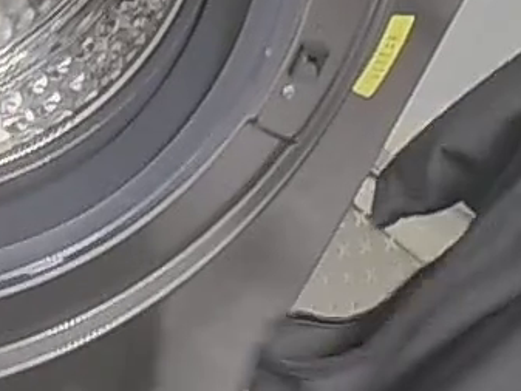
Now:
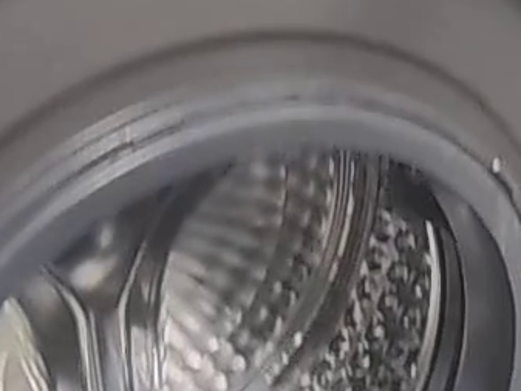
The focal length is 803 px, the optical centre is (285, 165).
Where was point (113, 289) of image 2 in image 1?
out of view
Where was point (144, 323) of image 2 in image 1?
out of view
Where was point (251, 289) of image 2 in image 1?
out of view
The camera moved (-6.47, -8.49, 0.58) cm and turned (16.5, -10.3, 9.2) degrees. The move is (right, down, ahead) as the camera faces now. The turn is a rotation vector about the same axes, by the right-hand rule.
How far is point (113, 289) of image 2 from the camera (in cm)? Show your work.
Match in image 1: out of view, so can't triangulate
Estimated depth ≈ 59.0 cm
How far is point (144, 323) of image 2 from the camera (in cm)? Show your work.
Match in image 1: out of view, so can't triangulate
Estimated depth ≈ 61.8 cm
